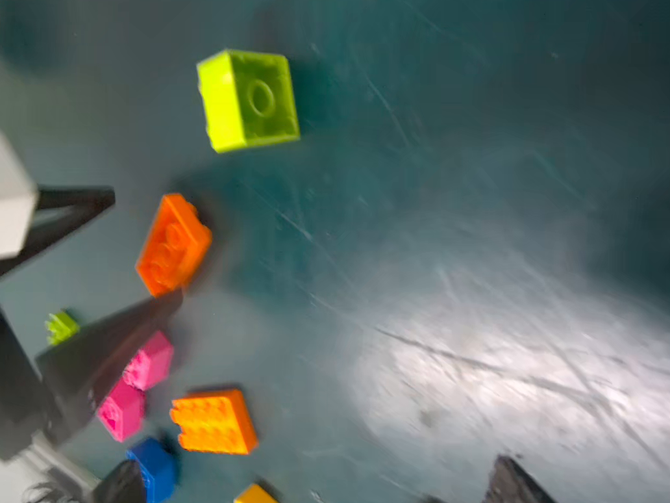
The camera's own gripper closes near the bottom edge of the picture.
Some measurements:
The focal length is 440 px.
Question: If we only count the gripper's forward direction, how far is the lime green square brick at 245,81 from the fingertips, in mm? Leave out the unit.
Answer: 111

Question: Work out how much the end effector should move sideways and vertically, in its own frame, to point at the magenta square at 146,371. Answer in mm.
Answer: left 109 and down 116

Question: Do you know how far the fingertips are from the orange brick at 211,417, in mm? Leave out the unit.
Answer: 184

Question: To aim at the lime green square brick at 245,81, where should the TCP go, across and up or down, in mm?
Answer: left 25 and up 62

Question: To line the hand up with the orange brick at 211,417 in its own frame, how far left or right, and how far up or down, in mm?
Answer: left 60 and down 120

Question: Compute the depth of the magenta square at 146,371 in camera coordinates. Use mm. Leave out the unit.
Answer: 289

